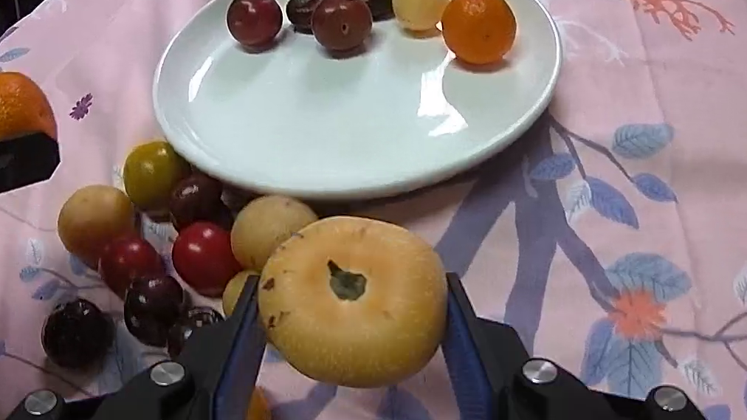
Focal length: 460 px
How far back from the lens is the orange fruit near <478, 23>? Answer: approximately 24.9cm
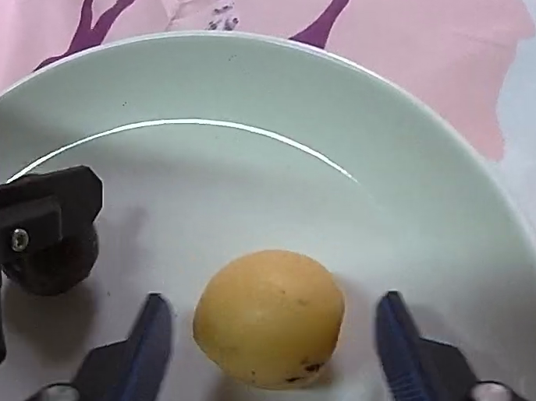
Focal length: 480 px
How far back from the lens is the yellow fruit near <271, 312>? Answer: approximately 11.1cm
